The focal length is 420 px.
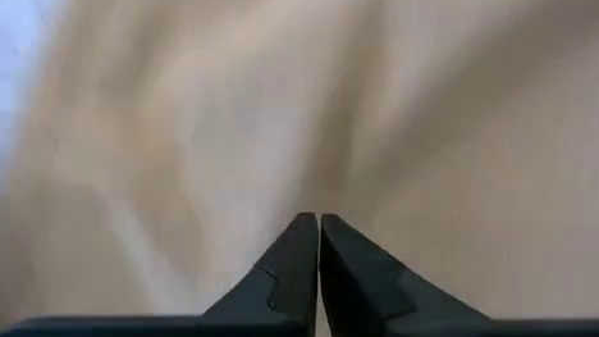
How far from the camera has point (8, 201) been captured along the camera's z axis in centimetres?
13.2

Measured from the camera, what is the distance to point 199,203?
0.139m

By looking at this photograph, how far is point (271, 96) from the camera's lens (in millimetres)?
142

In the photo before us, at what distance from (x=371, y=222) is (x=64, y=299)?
107 millimetres

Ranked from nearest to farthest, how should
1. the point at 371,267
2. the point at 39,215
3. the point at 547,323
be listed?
the point at 547,323
the point at 371,267
the point at 39,215

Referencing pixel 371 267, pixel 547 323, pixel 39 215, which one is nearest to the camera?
pixel 547 323

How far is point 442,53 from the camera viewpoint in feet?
0.488

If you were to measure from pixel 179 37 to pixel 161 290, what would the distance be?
0.086 m

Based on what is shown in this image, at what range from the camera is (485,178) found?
0.151 metres

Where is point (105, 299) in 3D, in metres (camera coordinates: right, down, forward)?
(-0.065, 0.044, 0.136)

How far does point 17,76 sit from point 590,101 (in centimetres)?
20.2

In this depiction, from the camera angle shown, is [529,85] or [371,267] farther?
[529,85]

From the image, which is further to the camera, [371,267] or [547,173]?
[547,173]

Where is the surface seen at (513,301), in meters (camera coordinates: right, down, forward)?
(0.077, 0.048, 0.153)

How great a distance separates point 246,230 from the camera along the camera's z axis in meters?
0.141

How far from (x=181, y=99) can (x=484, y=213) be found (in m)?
0.114

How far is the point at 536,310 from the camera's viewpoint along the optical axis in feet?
0.504

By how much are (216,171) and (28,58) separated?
0.240 feet

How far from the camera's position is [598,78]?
15.5 cm

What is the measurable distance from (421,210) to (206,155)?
0.254 ft

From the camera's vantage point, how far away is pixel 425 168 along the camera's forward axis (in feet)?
0.486

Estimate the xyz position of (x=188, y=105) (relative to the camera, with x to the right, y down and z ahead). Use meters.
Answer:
(-0.038, -0.021, 0.139)
